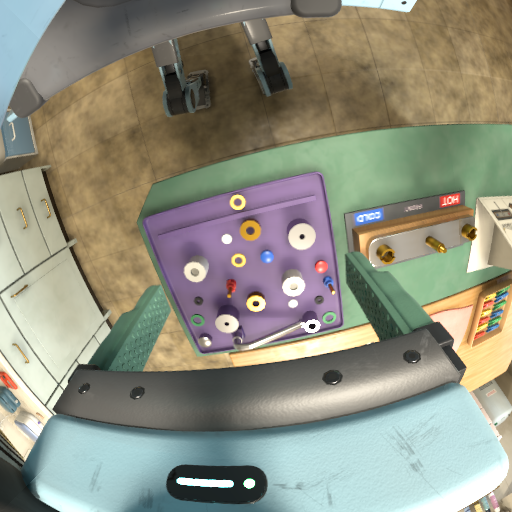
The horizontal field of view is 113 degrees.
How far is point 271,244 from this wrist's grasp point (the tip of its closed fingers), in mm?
331

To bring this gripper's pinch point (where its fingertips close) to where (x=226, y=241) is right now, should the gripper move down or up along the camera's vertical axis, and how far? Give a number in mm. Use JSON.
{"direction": "up", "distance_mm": 43}

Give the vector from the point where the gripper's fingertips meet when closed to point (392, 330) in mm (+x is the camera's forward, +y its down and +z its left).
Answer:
(-66, 11, -53)

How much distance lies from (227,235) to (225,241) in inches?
0.48

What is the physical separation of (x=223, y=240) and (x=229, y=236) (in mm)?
14

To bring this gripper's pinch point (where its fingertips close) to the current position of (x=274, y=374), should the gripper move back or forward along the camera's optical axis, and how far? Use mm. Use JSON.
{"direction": "back", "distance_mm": 93}

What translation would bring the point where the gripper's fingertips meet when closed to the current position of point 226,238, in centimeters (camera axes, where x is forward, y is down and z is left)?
(31.9, -4.9, 5.2)

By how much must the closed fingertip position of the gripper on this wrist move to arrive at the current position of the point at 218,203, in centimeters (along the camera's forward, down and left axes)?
(29.8, -11.0, 6.4)

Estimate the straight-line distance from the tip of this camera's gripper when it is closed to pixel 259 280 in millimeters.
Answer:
358

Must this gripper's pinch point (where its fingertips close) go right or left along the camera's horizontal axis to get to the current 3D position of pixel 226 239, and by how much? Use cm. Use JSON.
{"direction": "left", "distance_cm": 5.2}

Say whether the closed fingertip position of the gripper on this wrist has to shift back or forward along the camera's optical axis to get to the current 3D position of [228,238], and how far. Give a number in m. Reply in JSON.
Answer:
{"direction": "forward", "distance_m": 0.319}

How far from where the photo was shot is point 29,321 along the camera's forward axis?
2.760 ft

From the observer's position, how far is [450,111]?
3.308 feet

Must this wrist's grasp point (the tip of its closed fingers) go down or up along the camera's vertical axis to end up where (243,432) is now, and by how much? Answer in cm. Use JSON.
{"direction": "down", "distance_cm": 2.0}

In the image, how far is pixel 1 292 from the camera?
73.1cm

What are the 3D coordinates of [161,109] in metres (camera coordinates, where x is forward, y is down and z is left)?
(1.065, -0.711, 0.459)

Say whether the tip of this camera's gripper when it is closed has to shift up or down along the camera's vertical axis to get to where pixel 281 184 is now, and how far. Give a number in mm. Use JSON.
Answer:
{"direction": "up", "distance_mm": 140}

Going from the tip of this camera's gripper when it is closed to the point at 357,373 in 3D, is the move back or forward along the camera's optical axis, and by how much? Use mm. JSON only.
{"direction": "back", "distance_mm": 99}

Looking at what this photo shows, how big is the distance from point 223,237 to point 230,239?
0.044ft

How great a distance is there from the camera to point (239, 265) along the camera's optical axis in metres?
0.492
